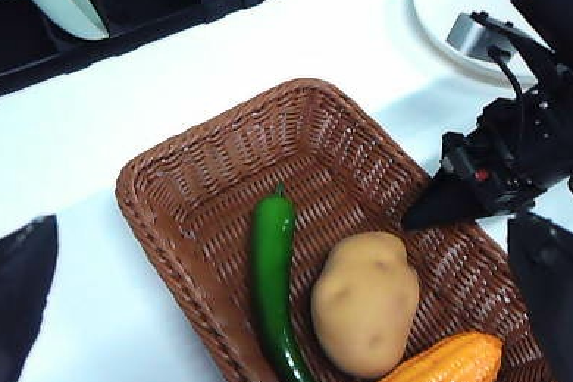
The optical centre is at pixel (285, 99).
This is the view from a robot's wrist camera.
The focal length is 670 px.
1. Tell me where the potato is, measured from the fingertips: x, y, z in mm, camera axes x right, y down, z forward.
(11, 1, -38)
